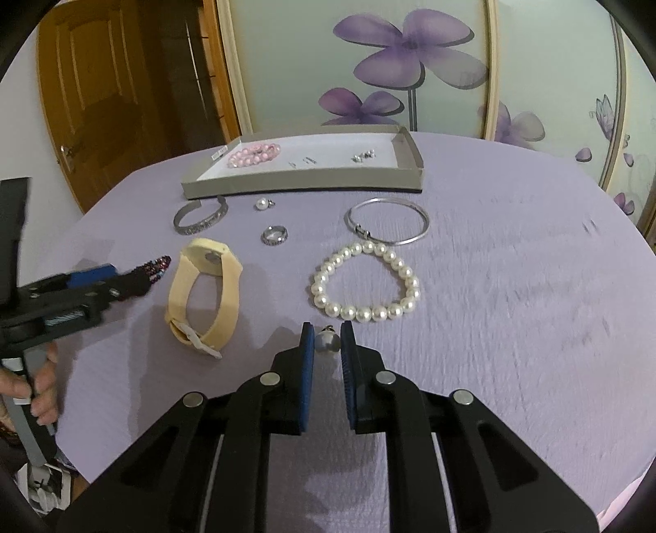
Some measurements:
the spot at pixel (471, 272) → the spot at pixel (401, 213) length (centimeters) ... 8.6
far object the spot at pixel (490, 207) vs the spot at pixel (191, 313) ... spot at pixel (490, 207)
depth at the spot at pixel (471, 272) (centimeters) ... 16.4
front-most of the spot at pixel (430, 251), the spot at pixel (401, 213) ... spot at pixel (430, 251)
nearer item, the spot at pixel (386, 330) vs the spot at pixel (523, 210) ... spot at pixel (386, 330)
